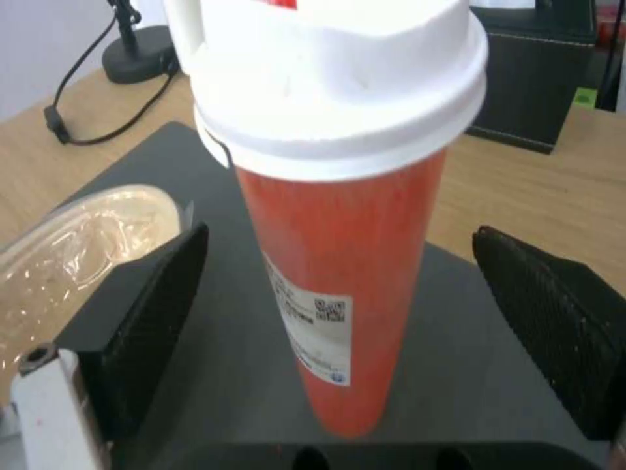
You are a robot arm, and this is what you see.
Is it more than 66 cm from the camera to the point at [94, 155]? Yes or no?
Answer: no
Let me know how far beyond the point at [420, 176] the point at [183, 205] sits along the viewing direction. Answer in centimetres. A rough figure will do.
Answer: 27 cm
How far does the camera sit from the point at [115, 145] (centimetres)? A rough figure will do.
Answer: 44 cm
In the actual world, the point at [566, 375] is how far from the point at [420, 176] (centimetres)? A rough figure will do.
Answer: 5 cm
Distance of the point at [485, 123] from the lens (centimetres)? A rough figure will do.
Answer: 36 cm
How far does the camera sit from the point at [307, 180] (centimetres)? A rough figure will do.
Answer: 7 cm
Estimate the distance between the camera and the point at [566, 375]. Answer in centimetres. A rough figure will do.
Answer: 8 cm
